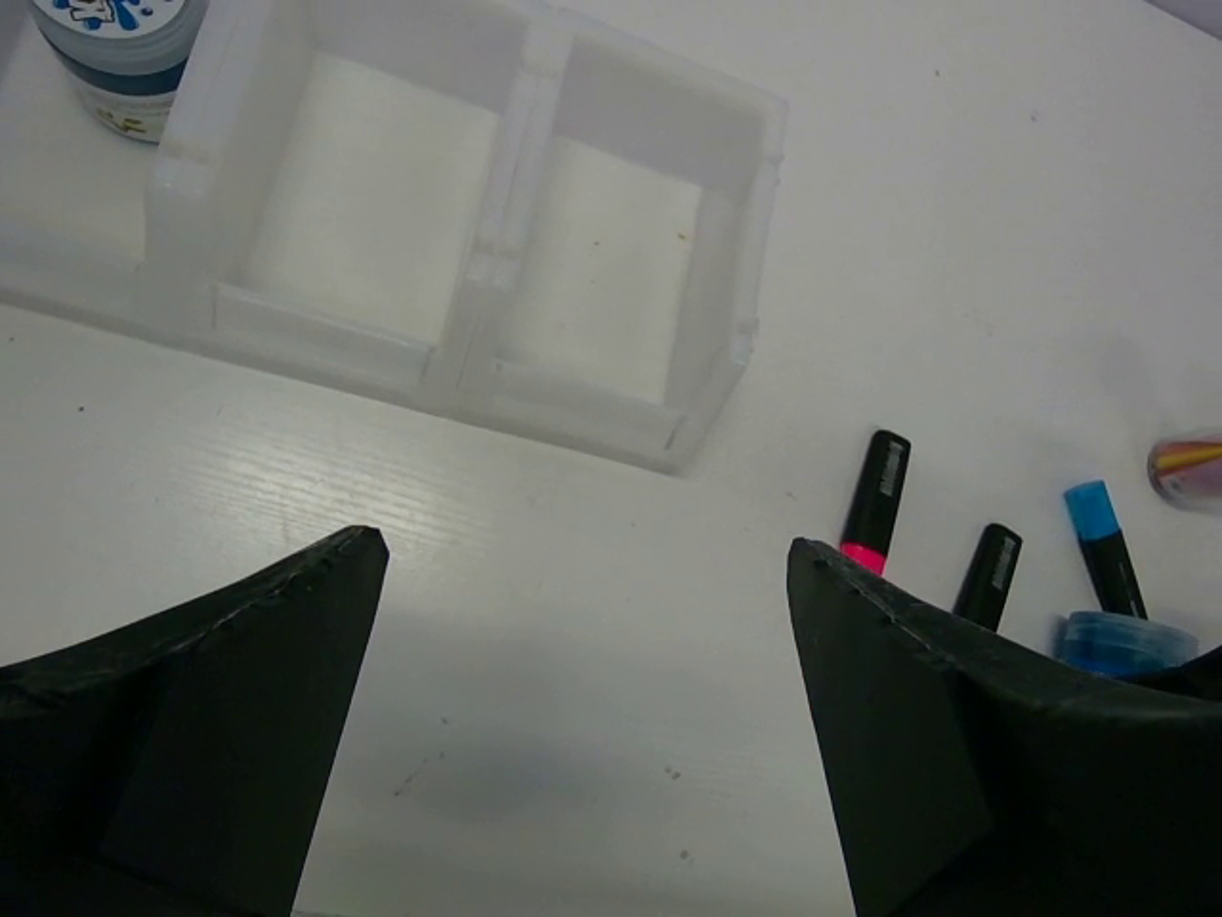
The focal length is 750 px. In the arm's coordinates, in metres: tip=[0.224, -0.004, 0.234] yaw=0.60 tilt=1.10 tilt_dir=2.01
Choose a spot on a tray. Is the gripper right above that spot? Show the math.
Tray: pixel (501, 251)
Where the gripper would land: (461, 585)
Error right in the image ≈ 0.001 m
Error up in the image ≈ 0.134 m
Image right, in the arm's axes = (cos(yaw), sin(yaw)) = (cos(0.60), sin(0.60)) = (0.825, 0.565)
Image up, in the arm's axes = (-sin(yaw), cos(yaw)) = (-0.565, 0.825)
Move = error right × image right + error up × image up = 0.001 × (0.825, 0.565) + 0.134 × (-0.565, 0.825) = (-0.075, 0.111) m
New position = tip + move = (0.224, -0.004) + (-0.075, 0.111) = (0.149, 0.107) m
Distance to move = √((-0.075)² + 0.111²) = 0.134 m
Lined up (within 0.02 m)? 0.134 ≥ 0.02, so no
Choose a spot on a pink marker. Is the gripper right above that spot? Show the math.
Pink marker: pixel (877, 501)
Where the gripper would land: (461, 585)
Error right in the image ≈ 0.227 m
Error up in the image ≈ 0.050 m
Image right, in the arm's axes = (cos(yaw), sin(yaw)) = (cos(0.60), sin(0.60)) = (0.825, 0.565)
Image up, in the arm's axes = (-sin(yaw), cos(yaw)) = (-0.565, 0.825)
Move = error right × image right + error up × image up = 0.227 × (0.825, 0.565) + 0.050 × (-0.565, 0.825) = (0.159, 0.170) m
New position = tip + move = (0.224, -0.004) + (0.159, 0.170) = (0.383, 0.166) m
Distance to move = √(0.159² + 0.170²) = 0.233 m
Lined up (within 0.02 m)? 0.233 ≥ 0.02, so no
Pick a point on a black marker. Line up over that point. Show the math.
Black marker: pixel (988, 570)
Where the gripper would land: (461, 585)
Error right in the image ≈ 0.302 m
Error up in the image ≈ 0.014 m
Image right, in the arm's axes = (cos(yaw), sin(yaw)) = (cos(0.60), sin(0.60)) = (0.825, 0.565)
Image up, in the arm's axes = (-sin(yaw), cos(yaw)) = (-0.565, 0.825)
Move = error right × image right + error up × image up = 0.302 × (0.825, 0.565) + 0.014 × (-0.565, 0.825) = (0.241, 0.182) m
New position = tip + move = (0.224, -0.004) + (0.241, 0.182) = (0.465, 0.178) m
Distance to move = √(0.241² + 0.182²) = 0.302 m
Already lined up (within 0.02 m)? 0.302 ≥ 0.02, so no
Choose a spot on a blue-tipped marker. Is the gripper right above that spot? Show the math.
Blue-tipped marker: pixel (1106, 545)
Where the gripper would land: (461, 585)
Error right in the image ≈ 0.391 m
Error up in the image ≈ 0.030 m
Image right, in the arm's axes = (cos(yaw), sin(yaw)) = (cos(0.60), sin(0.60)) = (0.825, 0.565)
Image up, in the arm's axes = (-sin(yaw), cos(yaw)) = (-0.565, 0.825)
Move = error right × image right + error up × image up = 0.391 × (0.825, 0.565) + 0.030 × (-0.565, 0.825) = (0.306, 0.246) m
New position = tip + move = (0.224, -0.004) + (0.306, 0.246) = (0.530, 0.242) m
Distance to move = √(0.306² + 0.246²) = 0.393 m
Lined up (within 0.02 m)? 0.393 ≥ 0.02, so no
